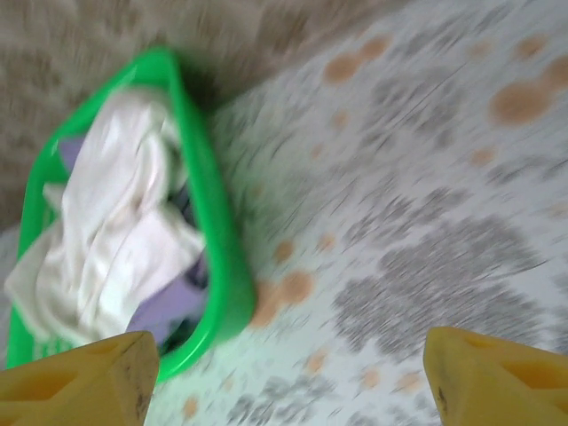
depth to pixel column 448, row 168: 28.7 cm
sensor-to-pixel column 267, row 236 distance: 35.5 cm
more distant of pixel column 60, row 219 / pixel column 465, row 242: pixel column 60, row 219
pixel column 388, row 346 depth: 26.3 cm
farther target (pixel column 392, row 236, pixel column 490, row 248): pixel column 392, row 236
range pixel column 60, row 219 to pixel column 388, row 346: 38.6 cm
estimated 3D distance, pixel column 490, row 248 to pixel column 267, row 236: 19.8 cm
